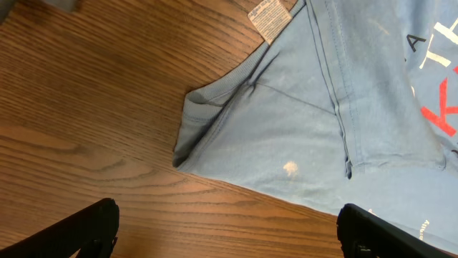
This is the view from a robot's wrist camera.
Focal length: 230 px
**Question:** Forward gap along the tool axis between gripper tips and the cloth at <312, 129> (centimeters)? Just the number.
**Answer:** 12.7

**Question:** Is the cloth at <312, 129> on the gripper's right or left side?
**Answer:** right

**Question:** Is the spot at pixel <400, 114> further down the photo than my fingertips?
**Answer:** no

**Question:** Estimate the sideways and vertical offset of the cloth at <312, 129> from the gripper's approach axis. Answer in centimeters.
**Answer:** 7.8 to the right, 2.4 down

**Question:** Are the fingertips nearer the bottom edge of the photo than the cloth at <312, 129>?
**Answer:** yes

